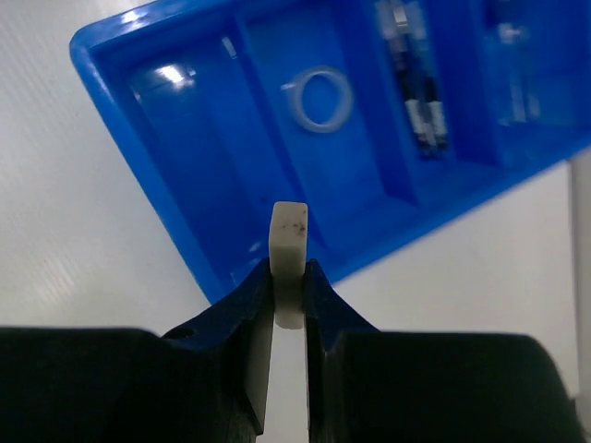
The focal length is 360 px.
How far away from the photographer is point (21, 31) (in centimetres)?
23.1

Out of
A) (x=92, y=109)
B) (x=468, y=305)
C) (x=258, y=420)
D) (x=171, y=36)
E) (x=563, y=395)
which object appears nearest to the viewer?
(x=563, y=395)

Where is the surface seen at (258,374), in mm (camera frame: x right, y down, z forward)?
(-12, 39, 91)

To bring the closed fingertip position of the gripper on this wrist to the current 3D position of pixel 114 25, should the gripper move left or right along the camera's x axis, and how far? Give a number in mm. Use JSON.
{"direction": "left", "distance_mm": 88}

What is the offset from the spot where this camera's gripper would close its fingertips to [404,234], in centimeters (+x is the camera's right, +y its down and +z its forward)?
(8.0, -0.7, 11.6)

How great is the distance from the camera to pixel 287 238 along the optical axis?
117 mm

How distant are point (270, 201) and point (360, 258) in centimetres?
9.6

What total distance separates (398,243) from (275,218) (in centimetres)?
16.5

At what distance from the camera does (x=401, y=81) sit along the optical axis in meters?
0.305

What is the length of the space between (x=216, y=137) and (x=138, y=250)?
0.368 ft

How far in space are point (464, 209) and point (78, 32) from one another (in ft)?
0.867

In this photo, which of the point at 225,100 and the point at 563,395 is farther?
the point at 225,100

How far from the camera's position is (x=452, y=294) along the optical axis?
415mm

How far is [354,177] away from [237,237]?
0.116 meters

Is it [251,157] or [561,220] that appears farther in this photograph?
[561,220]

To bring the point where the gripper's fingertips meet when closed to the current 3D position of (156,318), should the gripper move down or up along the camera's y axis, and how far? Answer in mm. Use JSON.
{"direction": "down", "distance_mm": 68}

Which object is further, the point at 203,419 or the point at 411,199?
the point at 411,199

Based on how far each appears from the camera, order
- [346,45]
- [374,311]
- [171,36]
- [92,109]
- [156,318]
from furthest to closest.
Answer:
[374,311]
[156,318]
[346,45]
[92,109]
[171,36]

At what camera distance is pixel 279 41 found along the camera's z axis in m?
0.275

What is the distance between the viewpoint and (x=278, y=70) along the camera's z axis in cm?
28.1

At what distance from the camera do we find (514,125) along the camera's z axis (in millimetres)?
340

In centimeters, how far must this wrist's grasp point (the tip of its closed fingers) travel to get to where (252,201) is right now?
16.5

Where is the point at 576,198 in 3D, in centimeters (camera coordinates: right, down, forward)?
(32.1, -2.3, 42.1)

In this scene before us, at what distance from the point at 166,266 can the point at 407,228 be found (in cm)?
19.8

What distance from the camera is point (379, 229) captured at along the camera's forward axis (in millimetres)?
285

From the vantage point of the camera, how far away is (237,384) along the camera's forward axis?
6.5cm

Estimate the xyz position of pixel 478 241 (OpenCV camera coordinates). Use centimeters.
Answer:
(19.5, 2.5, 40.2)
